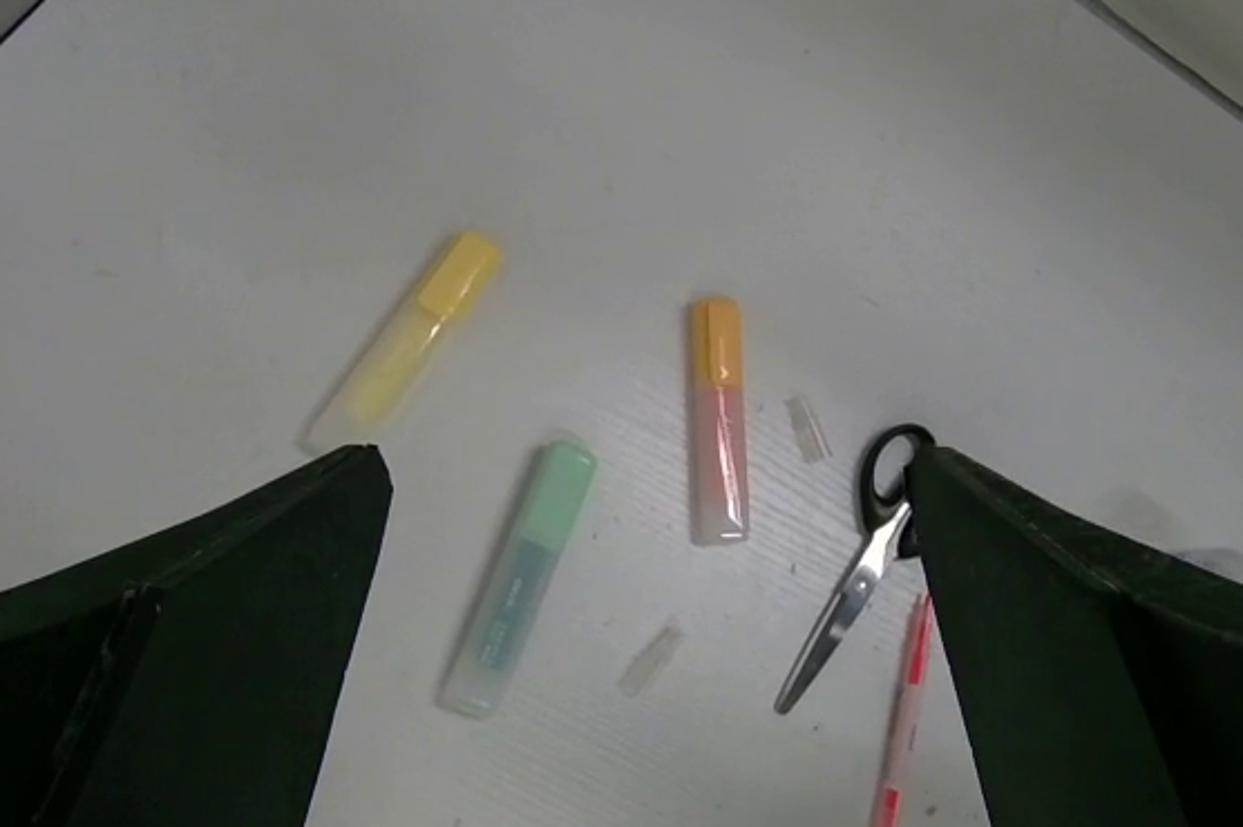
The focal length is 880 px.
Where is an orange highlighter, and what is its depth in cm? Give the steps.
Pixel: (716, 354)
Endpoints: (715, 298), (721, 543)
Size in pixels = √((721 - 715)² + (543 - 298)²) = 245 px
Real size ≈ 11.7 cm
Depth = focal length × real size / size in pixels = 880 × 11.7 / 245 = 42.0 cm
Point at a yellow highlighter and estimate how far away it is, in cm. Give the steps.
Pixel: (439, 300)
Endpoints: (380, 331), (426, 363)
Size in pixels = √((426 - 380)² + (363 - 331)²) = 56 px
Real size ≈ 2.4 cm
Depth = focal length × real size / size in pixels = 880 × 2.4 / 56 = 37.7 cm
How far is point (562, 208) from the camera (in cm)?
42.4
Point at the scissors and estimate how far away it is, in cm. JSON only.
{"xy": [886, 510], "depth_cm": 43.5}
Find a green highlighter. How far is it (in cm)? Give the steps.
Pixel: (564, 472)
Endpoints: (464, 715), (574, 446)
Size in pixels = √((574 - 464)² + (715 - 446)²) = 291 px
Real size ≈ 12.0 cm
Depth = focal length × real size / size in pixels = 880 × 12.0 / 291 = 36.3 cm
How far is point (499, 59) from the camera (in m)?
0.432
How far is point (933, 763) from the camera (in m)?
0.417
